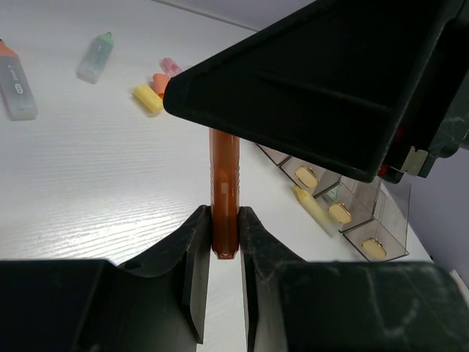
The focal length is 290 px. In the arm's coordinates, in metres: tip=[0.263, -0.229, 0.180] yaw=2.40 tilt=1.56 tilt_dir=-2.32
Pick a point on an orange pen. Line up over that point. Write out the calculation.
Orange pen: at (223, 143)
Spot straight below the gripper: (225, 211)
Error right in the image ≈ -0.023 m
Error up in the image ≈ 0.005 m
Image right, in the arm's axes = (cos(yaw), sin(yaw)) = (cos(2.40), sin(2.40)) = (-0.737, 0.675)
Image up, in the arm's axes = (-sin(yaw), cos(yaw)) = (-0.675, -0.737)
Move = error right × image right + error up × image up = -0.023 × (-0.737, 0.675) + 0.005 × (-0.675, -0.737) = (0.014, -0.019) m
Target = tip + move = (0.263, -0.229) + (0.014, -0.019) = (0.277, -0.248) m
Distance to move = √(0.014² + (-0.019)²) = 0.024 m
Lined up to begin with (within 0.02 m)? 0.024 ≥ 0.02, so no
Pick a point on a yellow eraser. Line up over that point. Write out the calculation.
Yellow eraser: at (143, 93)
Spot straight below the gripper: (225, 211)
Error right in the image ≈ -0.048 m
Error up in the image ≈ 0.242 m
Image right, in the arm's axes = (cos(yaw), sin(yaw)) = (cos(2.40), sin(2.40)) = (-0.737, 0.675)
Image up, in the arm's axes = (-sin(yaw), cos(yaw)) = (-0.675, -0.737)
Move = error right × image right + error up × image up = -0.048 × (-0.737, 0.675) + 0.242 × (-0.675, -0.737) = (-0.128, -0.211) m
Target = tip + move = (0.263, -0.229) + (-0.128, -0.211) = (0.135, -0.440) m
Distance to move = √((-0.128)² + (-0.211)²) = 0.247 m
Lined up to begin with (within 0.02 m)? 0.247 ≥ 0.02, so no
